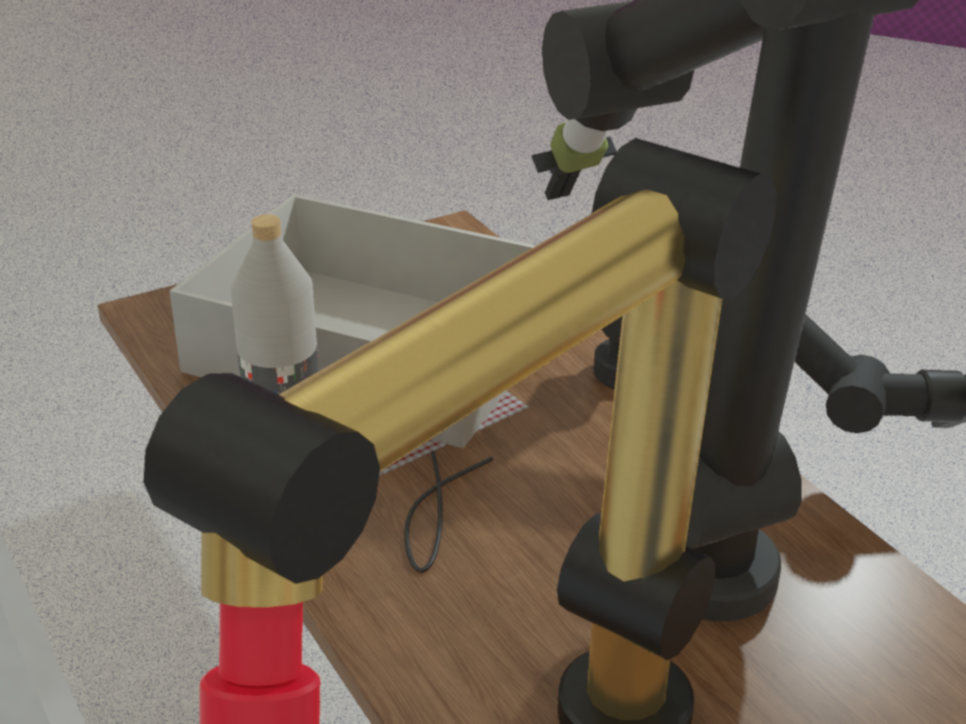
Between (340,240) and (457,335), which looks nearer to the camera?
(457,335)

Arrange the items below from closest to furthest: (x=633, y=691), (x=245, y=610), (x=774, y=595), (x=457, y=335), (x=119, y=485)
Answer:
(x=245, y=610) < (x=457, y=335) < (x=633, y=691) < (x=774, y=595) < (x=119, y=485)

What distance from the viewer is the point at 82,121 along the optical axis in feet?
13.431

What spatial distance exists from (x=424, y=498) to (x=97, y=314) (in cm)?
184.2

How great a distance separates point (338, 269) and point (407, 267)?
11.4cm

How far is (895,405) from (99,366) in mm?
1957

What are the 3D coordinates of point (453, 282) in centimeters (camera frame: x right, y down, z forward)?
(-4.1, -11.0, 186.2)

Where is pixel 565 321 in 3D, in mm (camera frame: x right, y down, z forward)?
(54, -26, 891)

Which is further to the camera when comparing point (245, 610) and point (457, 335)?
point (457, 335)

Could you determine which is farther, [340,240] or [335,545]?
[340,240]

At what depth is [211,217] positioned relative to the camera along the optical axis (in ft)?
11.700

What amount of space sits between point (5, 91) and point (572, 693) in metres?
3.628

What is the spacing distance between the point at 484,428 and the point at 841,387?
0.426m

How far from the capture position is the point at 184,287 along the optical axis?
169.4 cm

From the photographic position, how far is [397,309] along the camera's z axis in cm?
187.2

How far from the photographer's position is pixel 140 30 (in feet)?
15.649

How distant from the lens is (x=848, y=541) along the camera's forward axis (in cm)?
147.3

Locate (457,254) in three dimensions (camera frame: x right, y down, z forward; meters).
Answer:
(-0.035, -0.146, 1.836)

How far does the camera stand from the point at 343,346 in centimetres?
160.5

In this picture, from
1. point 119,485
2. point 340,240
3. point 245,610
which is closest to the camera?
point 245,610

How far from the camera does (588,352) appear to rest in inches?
70.47

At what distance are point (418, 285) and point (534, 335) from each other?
3.367 ft

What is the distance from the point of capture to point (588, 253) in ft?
2.985
